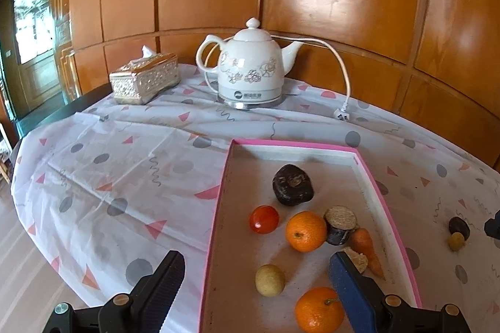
Q1. Suppose the photo is turned upside down. Does the dark lumpy fruit at x=292, y=184 end up nearer the bottom than the small yellow-green round fruit at x=270, y=279?
(A) yes (B) no
A1. A

Q2. Is the dark lumpy fruit at x=292, y=184 more likely than the silver embossed tissue box at x=144, y=77 to fit entirely within the robot hand?
(A) yes (B) no
A2. A

Q3. If a list named the dark lumpy fruit at x=292, y=184 as the bulky one and the silver embossed tissue box at x=144, y=77 as the compact one, would the list contain an error?
(A) no (B) yes
A3. B

